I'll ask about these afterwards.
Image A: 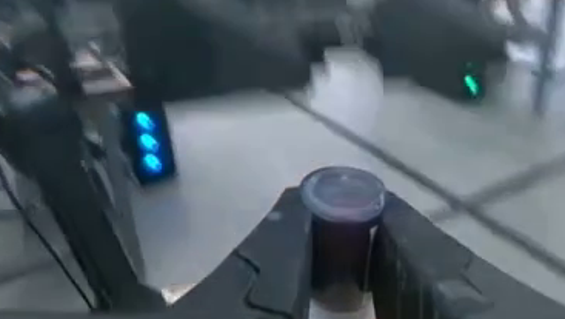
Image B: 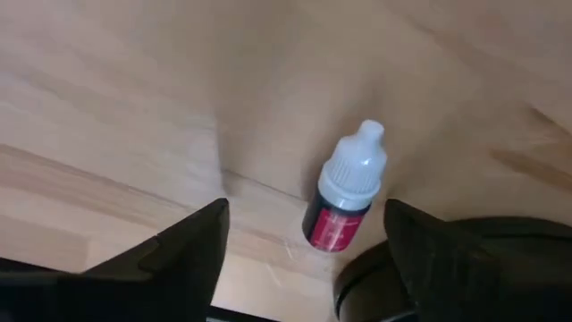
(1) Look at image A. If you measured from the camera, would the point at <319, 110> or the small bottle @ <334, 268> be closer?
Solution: small bottle @ <334, 268>
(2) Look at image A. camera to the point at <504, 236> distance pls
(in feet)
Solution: 7.1
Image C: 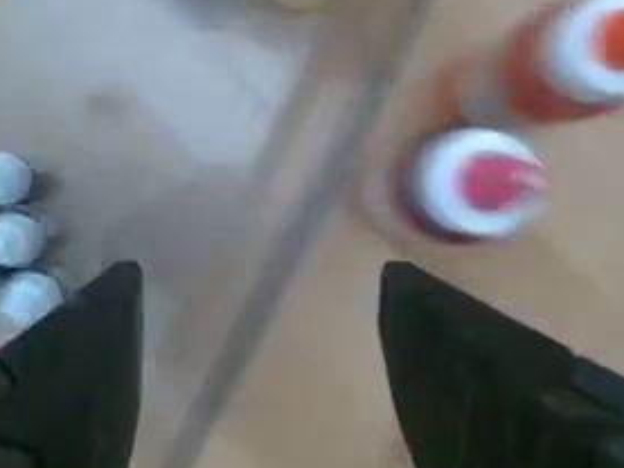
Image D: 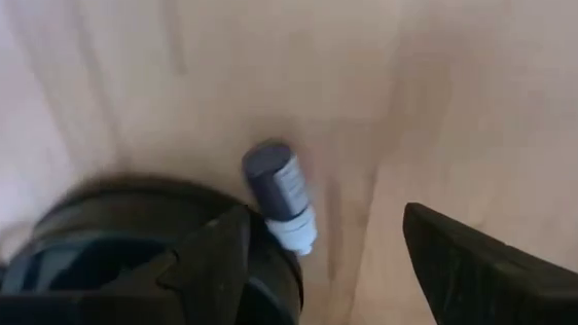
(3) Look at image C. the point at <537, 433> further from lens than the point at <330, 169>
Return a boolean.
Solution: false
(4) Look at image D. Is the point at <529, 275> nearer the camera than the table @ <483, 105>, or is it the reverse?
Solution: point at <529, 275>
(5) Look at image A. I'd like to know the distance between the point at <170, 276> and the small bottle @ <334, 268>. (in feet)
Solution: 6.9
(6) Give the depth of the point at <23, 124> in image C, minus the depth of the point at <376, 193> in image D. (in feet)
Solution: 0.5
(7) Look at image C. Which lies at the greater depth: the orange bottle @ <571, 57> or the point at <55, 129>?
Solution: point at <55, 129>
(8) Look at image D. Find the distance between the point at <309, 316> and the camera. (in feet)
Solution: 0.5
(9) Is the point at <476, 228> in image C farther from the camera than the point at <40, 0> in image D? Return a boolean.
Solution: true
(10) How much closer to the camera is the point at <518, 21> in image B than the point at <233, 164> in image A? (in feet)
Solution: 9.2
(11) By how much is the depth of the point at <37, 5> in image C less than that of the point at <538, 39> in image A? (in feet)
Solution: 9.0
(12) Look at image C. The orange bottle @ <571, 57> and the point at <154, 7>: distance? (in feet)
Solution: 0.5
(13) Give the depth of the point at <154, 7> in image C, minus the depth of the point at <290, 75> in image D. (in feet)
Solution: 0.5
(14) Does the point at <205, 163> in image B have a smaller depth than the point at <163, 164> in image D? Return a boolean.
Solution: true
